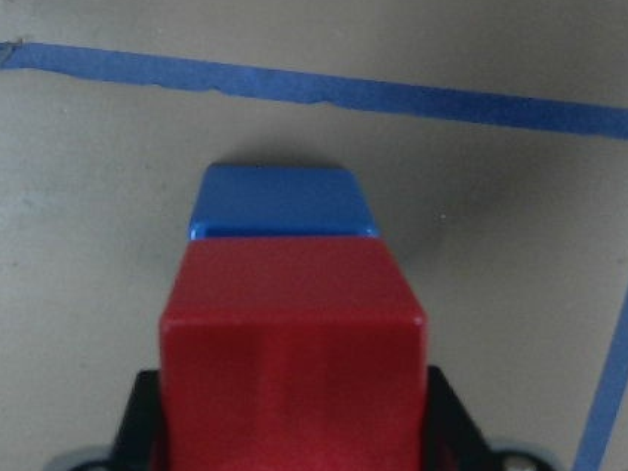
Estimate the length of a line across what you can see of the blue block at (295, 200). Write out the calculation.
Physical size: about 4.7 cm
Edges: (195, 202), (363, 199)
Size in pixels = sqrt((363 - 195)^2 + (202 - 199)^2) = 168 px
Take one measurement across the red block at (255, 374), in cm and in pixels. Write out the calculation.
Physical size: about 5.4 cm
Edges: (162, 374), (425, 374)
Size in pixels = 425 - 162 = 263 px
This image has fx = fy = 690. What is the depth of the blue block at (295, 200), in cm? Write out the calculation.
Depth = focal length * physical size / size in pixels = 690 * 4.7 / 168 = 19.3 cm
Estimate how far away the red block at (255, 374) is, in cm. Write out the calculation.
Depth = focal length * physical size / size in pixels = 690 * 5.4 / 263 = 14.2 cm
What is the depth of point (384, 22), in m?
0.208
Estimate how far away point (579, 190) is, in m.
0.221
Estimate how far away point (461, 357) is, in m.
0.240
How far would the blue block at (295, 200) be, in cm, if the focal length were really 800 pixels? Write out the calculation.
Depth = focal length * physical size / size in pixels = 800 * 4.7 / 168 = 22.4 cm
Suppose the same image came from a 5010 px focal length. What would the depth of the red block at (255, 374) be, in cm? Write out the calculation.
Depth = focal length * physical size / size in pixels = 5010 * 5.4 / 263 = 102.9 cm
